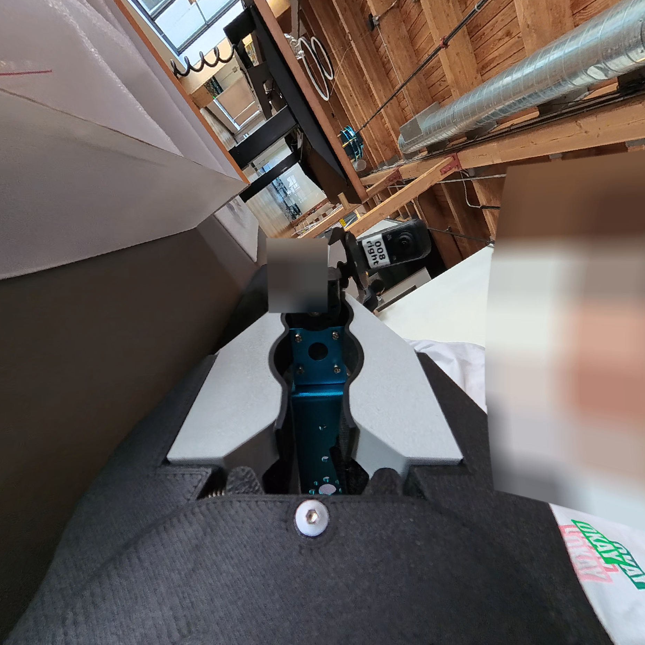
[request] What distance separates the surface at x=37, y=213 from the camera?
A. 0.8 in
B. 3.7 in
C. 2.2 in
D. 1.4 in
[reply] B.
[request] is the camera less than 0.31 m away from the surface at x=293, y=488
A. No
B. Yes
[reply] B.
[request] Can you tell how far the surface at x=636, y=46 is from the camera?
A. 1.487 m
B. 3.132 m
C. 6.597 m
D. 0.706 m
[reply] A.
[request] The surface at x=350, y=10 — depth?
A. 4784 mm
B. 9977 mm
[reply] A.
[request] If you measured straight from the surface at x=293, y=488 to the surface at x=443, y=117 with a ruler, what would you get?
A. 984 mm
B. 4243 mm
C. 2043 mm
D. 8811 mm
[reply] B.
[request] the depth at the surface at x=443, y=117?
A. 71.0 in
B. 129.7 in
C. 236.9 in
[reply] B.
